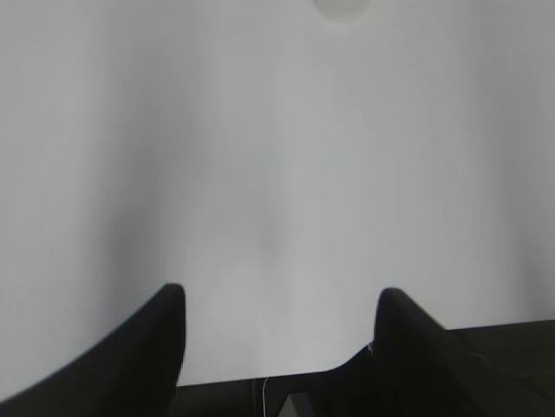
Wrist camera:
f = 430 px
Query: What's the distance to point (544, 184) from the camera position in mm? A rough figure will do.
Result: 423 mm.
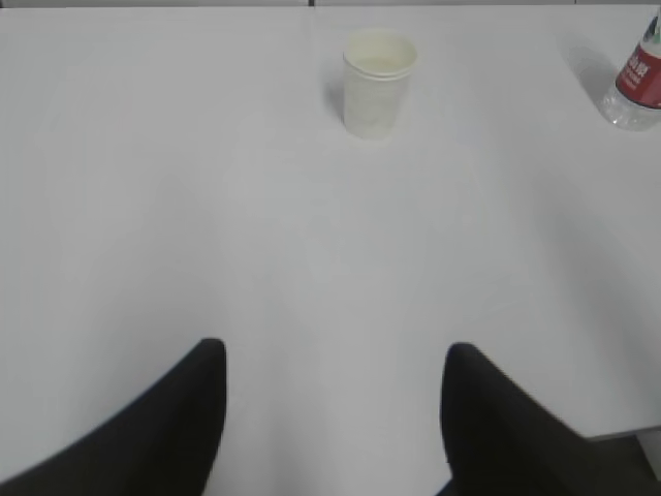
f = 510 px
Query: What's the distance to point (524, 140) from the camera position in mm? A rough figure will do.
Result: 537 mm.
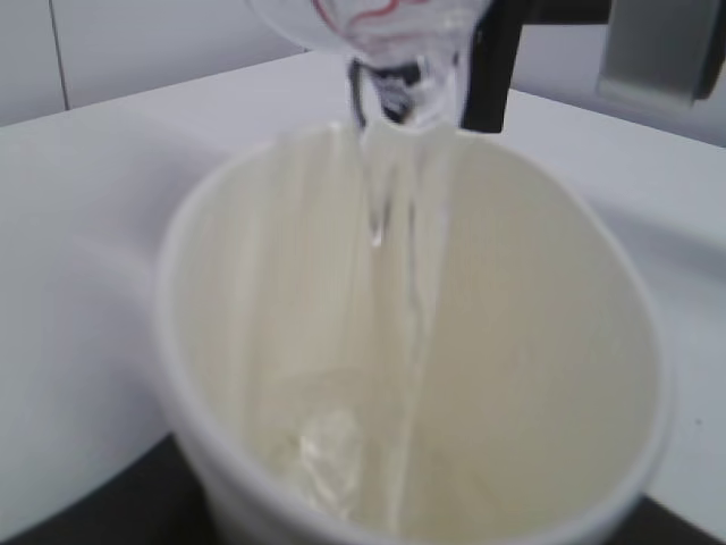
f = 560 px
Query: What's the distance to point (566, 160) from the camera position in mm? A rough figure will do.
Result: 454 mm.
